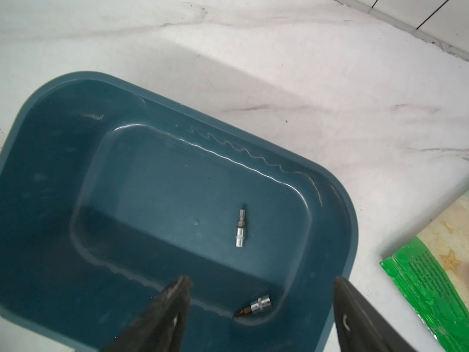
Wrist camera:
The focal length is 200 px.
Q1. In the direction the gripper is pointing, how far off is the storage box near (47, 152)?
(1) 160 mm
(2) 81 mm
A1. (2)

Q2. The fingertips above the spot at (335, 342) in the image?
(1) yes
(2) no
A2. (1)

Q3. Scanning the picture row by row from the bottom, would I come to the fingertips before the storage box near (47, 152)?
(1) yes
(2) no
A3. (1)

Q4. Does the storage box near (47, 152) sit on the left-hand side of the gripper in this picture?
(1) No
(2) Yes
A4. (2)

